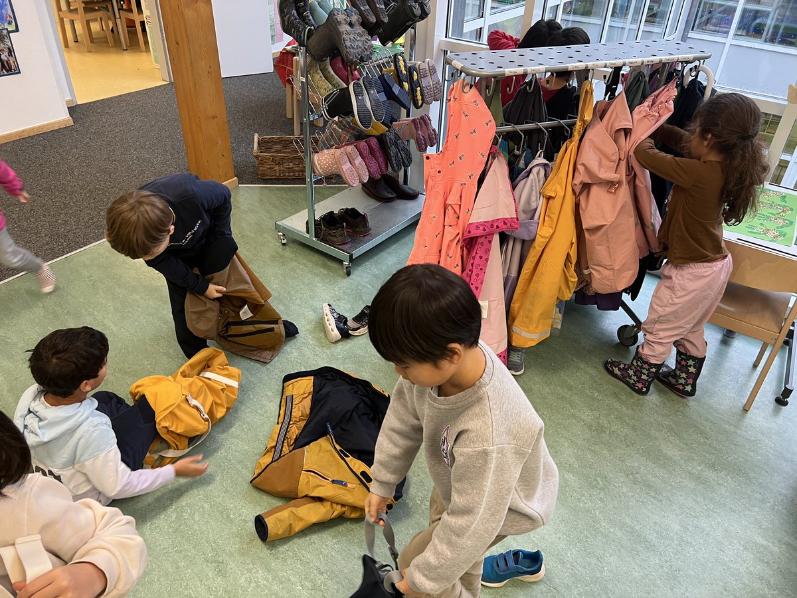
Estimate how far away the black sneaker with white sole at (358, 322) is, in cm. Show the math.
Opposite edges: (365, 305), (361, 335)
True size ≈ 15.3 cm
Apparent size = sqrt((365 - 361)^2 + (335 - 305)^2) = 30 px
Focal length ≈ 560 px
Distance = focal length * true size / apparent size = 560 * 15.3 / 30 = 285.6 cm
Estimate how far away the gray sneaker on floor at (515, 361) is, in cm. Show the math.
Opposite edges: (515, 346), (515, 376)
True size ≈ 13.7 cm
Apparent size = 376 - 346 = 30 px
Distance = focal length * true size / apparent size = 560 * 13.7 / 30 = 255.7 cm
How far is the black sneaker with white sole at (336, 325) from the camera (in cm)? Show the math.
Opposite edges: (327, 303), (334, 343)
True size ≈ 20.1 cm
Apparent size = sqrt((334 - 327)^2 + (343 - 303)^2) = 41 px
Distance = focal length * true size / apparent size = 560 * 20.1 / 41 = 274.5 cm
